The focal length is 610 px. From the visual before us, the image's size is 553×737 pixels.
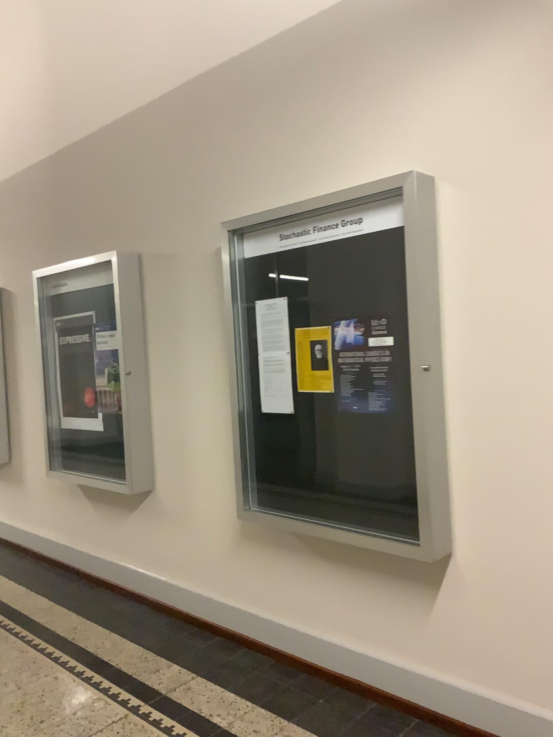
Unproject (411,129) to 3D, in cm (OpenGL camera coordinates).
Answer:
(55, 92, -245)

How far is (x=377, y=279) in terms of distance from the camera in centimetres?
253

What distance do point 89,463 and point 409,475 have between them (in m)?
2.56

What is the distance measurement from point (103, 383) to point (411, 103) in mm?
2581

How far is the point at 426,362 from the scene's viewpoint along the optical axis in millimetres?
2322

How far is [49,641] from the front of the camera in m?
3.40

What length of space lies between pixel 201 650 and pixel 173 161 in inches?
105

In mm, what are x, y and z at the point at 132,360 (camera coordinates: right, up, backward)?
(-853, 3, -3672)

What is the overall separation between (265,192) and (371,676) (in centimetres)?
228

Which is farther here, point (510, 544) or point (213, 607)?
point (213, 607)

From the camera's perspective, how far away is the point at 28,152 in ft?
14.6

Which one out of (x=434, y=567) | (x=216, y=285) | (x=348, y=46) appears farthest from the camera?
(x=216, y=285)

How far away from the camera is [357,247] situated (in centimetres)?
259

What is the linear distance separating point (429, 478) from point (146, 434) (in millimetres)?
1983

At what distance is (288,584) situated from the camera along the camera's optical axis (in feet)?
10.0

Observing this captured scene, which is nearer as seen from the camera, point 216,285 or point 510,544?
point 510,544

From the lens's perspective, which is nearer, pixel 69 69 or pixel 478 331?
pixel 478 331

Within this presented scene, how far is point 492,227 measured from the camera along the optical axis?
2256 millimetres

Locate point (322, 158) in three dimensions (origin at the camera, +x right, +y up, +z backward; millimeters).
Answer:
(213, 909, -2764)

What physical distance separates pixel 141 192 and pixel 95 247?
23.5 inches

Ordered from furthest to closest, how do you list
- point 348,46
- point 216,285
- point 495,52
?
point 216,285 > point 348,46 > point 495,52

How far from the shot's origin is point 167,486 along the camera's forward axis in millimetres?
3721

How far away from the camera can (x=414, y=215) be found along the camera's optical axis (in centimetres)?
239
